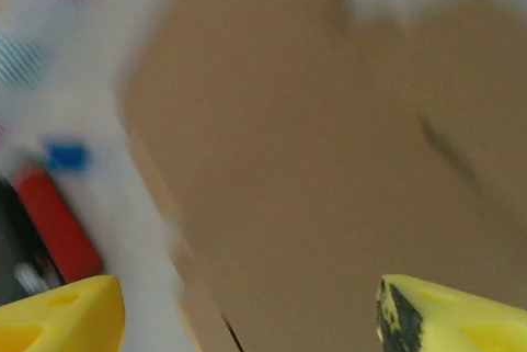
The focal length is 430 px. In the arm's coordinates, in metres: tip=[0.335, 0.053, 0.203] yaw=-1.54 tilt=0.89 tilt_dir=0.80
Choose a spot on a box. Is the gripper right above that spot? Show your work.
Box: pixel (335, 200)
Going straight down, the gripper lands at: (476, 232)
Gap right in the image ~ -0.085 m
Gap up in the image ~ 0.018 m
Image right, in the arm's axes = (cos(yaw), sin(yaw)) = (cos(-1.54), sin(-1.54)) = (0.031, -1.000)
Image up, in the arm's axes = (-sin(yaw), cos(yaw)) = (1.000, 0.031)
Move = gap right * image right + gap up * image up = -0.085 * (0.031, -1.000) + 0.018 * (1.000, 0.031) = (0.015, 0.086) m
Target = tip + move = (0.335, 0.053) + (0.015, 0.086) = (0.350, 0.139) m
Length of the move = sqrt(0.015**2 + 0.086**2) = 0.087 m
Lined up (within 0.02 m)? 0.087 >= 0.02, so no
